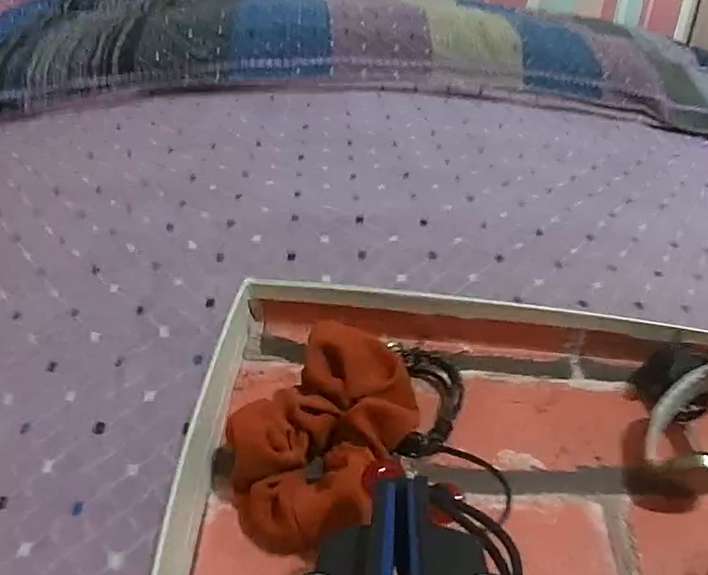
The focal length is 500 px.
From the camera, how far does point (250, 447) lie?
0.20 meters

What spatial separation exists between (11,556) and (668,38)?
179.1 cm

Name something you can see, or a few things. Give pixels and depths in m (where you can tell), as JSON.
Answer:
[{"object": "white-rimmed tray", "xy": [201, 444], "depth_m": 0.213}, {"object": "patchwork pillow", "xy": [315, 45], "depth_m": 0.738}, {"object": "black cord necklace", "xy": [492, 532]}, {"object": "orange scrunchie", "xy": [315, 444], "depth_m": 0.206}, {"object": "black braided bracelet", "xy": [445, 396]}, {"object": "white bangle", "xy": [704, 411]}]

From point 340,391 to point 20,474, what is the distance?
18.4cm

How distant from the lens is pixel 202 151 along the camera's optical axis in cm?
54.0

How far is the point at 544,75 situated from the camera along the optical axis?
78.0 centimetres

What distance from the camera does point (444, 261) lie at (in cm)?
37.2

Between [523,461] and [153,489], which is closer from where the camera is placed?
[153,489]

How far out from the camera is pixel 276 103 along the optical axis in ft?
2.24

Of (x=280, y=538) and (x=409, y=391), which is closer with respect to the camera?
(x=280, y=538)

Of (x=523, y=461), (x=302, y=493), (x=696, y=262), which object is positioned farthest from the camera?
(x=696, y=262)

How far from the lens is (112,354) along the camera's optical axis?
288mm

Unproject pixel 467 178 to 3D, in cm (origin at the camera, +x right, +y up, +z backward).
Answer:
(11.6, 11.5, -50.4)

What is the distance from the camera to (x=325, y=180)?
1.570 ft

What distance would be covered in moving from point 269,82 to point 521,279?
0.56 metres

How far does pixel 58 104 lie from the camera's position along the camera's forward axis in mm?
710

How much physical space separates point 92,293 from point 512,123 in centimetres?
60.5

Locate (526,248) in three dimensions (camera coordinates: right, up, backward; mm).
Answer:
(143, 35, -400)
